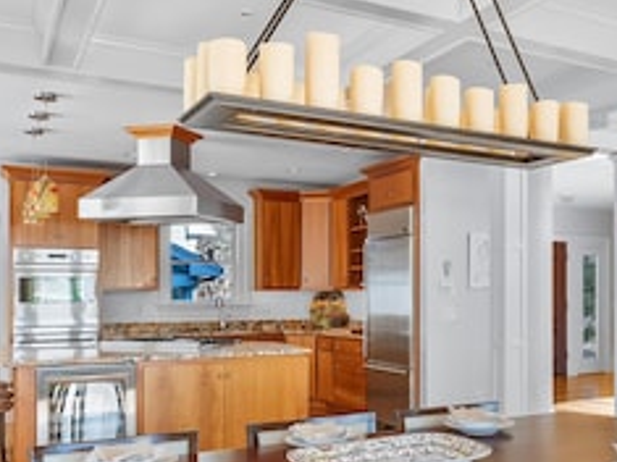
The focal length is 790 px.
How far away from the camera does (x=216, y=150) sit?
696cm

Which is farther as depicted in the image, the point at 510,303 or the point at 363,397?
the point at 363,397

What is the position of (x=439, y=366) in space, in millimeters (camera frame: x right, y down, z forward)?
(1006, 1023, 5831)

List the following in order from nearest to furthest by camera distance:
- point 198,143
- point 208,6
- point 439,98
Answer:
point 439,98, point 208,6, point 198,143

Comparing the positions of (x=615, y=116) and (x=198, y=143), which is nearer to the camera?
(x=615, y=116)

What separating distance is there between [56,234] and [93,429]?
2.71 m

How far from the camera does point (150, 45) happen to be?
4360mm

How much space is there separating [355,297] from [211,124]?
21.0ft

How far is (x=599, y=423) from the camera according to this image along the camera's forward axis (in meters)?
2.77

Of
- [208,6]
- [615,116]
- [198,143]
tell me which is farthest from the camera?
[198,143]

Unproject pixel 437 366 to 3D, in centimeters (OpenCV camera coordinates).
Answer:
(98, 102, 582)

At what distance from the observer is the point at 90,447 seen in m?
2.60

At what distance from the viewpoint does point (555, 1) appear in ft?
11.8

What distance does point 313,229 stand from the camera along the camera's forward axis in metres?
8.34

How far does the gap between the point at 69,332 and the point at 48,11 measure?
4.34 metres

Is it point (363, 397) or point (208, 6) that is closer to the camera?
point (208, 6)

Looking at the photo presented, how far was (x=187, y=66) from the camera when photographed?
248cm

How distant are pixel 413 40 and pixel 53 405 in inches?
119

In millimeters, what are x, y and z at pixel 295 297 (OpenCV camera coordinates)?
(-90, 741, 8730)

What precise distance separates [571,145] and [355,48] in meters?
1.91

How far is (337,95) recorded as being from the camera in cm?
227

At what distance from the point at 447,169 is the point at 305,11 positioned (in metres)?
2.52

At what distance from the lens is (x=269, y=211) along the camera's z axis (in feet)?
27.3
